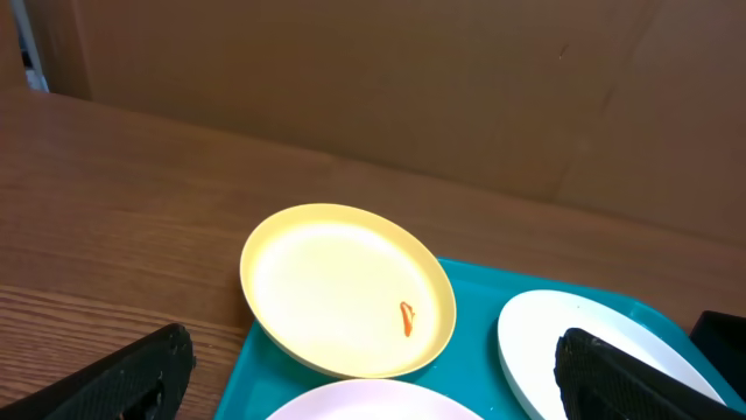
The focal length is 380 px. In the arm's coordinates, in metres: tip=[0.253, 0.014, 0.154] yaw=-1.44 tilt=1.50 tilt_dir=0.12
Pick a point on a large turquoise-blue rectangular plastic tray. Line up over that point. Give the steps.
Large turquoise-blue rectangular plastic tray: at (271, 378)
Going straight down, the gripper lands: below the image
Error right in the image ≈ -0.033 m
Error up in the image ≈ 0.100 m
Image right, in the arm's axes = (cos(yaw), sin(yaw)) = (cos(-1.44), sin(-1.44)) = (0.130, -0.991)
Image up, in the arm's axes = (-sin(yaw), cos(yaw)) = (0.991, 0.130)
Move = error right × image right + error up × image up = -0.033 × (0.130, -0.991) + 0.100 × (0.991, 0.130) = (0.095, 0.046) m
Goal = tip + move = (0.253, 0.014) + (0.095, 0.046) = (0.348, 0.060) m
Length of the move = √(0.095² + 0.046²) = 0.106 m
Lined up to begin with (within 0.02 m)? 0.106 ≥ 0.02, so no
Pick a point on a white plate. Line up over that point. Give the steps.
White plate: at (540, 313)
Going straight down, the gripper lands: below the image
Error right in the image ≈ 0.199 m
Error up in the image ≈ 0.199 m
Image right, in the arm's axes = (cos(yaw), sin(yaw)) = (cos(-1.44), sin(-1.44)) = (0.130, -0.991)
Image up, in the arm's axes = (-sin(yaw), cos(yaw)) = (0.991, 0.130)
Move = error right × image right + error up × image up = 0.199 × (0.130, -0.991) + 0.199 × (0.991, 0.130) = (0.223, -0.171) m
Goal = tip + move = (0.253, 0.014) + (0.223, -0.171) = (0.476, -0.157) m
Length of the move = √(0.223² + (-0.171)²) = 0.281 m
Lined up to begin with (within 0.02 m)? 0.281 ≥ 0.02, so no
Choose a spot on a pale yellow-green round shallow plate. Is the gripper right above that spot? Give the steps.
Pale yellow-green round shallow plate: at (347, 291)
Going straight down, the gripper lands: below the image
Error right in the image ≈ 0.013 m
Error up in the image ≈ 0.188 m
Image right, in the arm's axes = (cos(yaw), sin(yaw)) = (cos(-1.44), sin(-1.44)) = (0.130, -0.991)
Image up, in the arm's axes = (-sin(yaw), cos(yaw)) = (0.991, 0.130)
Move = error right × image right + error up × image up = 0.013 × (0.130, -0.991) + 0.188 × (0.991, 0.130) = (0.188, 0.012) m
Goal = tip + move = (0.253, 0.014) + (0.188, 0.012) = (0.441, 0.026) m
Length of the move = √(0.188² + 0.012²) = 0.188 m
Lined up (within 0.02 m)? 0.188 ≥ 0.02, so no
